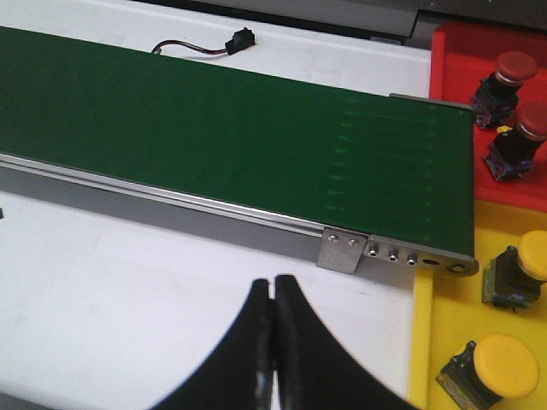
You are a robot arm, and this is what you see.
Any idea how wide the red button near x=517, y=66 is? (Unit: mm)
37 mm.
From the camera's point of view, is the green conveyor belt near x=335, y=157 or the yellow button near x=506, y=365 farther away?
The green conveyor belt.
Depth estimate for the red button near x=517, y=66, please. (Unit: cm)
40.3 cm.
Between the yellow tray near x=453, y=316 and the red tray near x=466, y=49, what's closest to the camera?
The yellow tray.
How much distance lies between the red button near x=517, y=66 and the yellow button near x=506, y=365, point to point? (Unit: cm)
28.3 cm.
